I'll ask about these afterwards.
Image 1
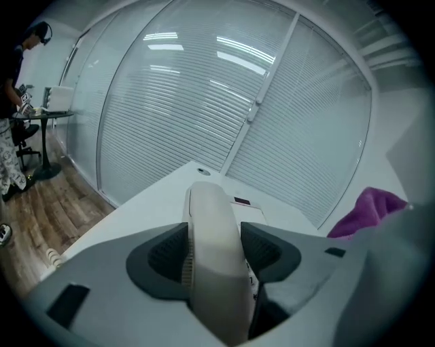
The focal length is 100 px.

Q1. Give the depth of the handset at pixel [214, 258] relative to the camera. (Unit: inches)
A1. 3 inches

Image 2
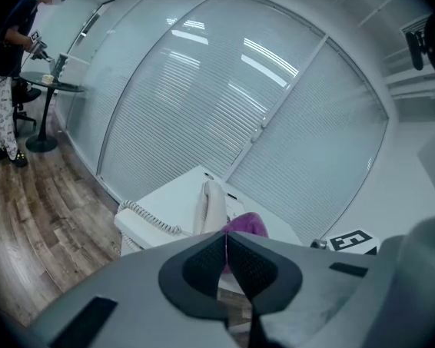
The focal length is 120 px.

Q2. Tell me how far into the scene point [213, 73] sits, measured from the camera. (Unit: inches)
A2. 25 inches

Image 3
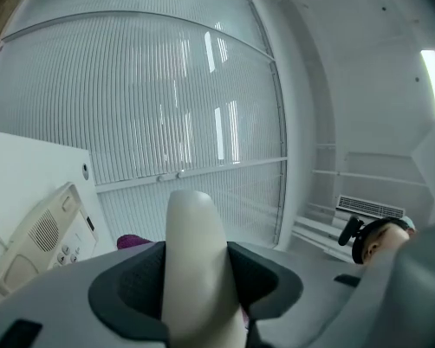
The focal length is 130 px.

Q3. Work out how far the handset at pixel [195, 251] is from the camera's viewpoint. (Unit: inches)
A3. 4 inches

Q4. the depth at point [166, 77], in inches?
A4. 24 inches

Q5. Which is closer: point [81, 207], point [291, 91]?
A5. point [81, 207]

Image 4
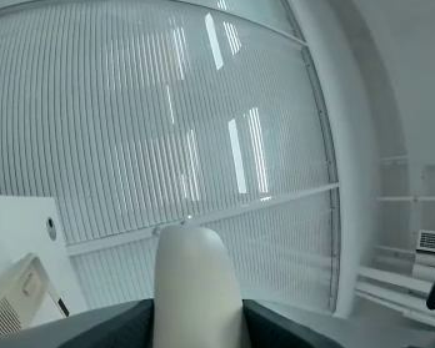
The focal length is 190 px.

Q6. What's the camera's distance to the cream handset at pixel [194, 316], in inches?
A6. 3 inches

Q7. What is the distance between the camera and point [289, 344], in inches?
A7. 2 inches

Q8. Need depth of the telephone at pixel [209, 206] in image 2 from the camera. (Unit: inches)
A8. 10 inches

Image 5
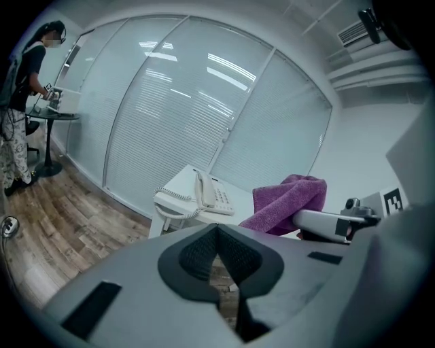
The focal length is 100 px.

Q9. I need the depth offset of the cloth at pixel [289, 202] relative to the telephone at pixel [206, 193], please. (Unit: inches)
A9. -11 inches

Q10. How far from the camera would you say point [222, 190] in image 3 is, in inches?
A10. 36 inches

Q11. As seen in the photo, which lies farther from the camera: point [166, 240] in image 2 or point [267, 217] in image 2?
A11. point [267, 217] in image 2

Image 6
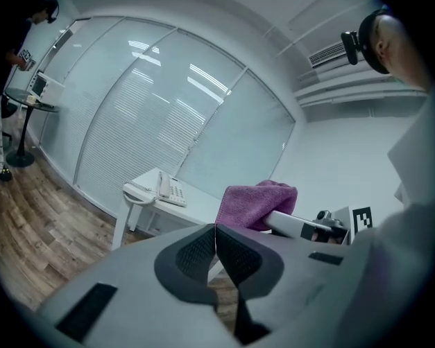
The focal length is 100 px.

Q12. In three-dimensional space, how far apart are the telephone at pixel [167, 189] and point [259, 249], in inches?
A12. 20 inches

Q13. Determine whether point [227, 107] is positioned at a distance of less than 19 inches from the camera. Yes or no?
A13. no

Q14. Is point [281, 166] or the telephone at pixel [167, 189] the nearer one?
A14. the telephone at pixel [167, 189]

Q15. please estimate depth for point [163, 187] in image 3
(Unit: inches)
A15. 26 inches

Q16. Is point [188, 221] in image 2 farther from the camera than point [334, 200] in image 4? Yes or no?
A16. no

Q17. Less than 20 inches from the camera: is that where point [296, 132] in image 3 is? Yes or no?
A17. no

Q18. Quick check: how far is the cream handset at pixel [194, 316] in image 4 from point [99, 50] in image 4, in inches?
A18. 36 inches

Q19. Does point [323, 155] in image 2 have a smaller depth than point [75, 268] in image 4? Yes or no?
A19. no

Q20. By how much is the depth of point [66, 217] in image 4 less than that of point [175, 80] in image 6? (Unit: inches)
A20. 12 inches

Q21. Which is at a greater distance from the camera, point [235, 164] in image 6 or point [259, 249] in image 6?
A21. point [235, 164] in image 6

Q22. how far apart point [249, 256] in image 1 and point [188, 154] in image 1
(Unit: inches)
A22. 22 inches

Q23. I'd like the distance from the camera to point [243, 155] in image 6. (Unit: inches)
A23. 47 inches

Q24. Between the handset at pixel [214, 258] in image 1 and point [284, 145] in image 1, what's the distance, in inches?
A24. 25 inches

